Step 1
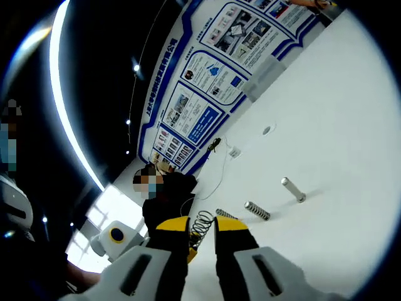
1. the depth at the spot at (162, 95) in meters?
2.5 m
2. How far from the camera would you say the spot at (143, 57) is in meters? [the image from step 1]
2.0 m
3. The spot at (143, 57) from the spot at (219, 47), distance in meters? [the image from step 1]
1.6 m
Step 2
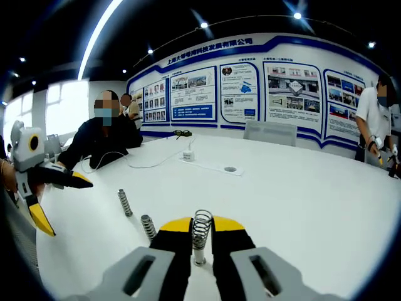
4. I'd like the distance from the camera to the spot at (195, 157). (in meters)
0.6 m
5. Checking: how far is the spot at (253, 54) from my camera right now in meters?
1.6 m
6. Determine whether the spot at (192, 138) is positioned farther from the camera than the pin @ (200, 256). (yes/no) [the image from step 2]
yes
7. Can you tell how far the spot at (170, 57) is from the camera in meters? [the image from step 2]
2.4 m
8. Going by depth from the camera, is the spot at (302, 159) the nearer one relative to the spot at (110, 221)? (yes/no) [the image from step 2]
no
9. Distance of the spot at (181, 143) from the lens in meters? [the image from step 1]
3.3 m
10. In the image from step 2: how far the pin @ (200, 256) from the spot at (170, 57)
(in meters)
3.4 m
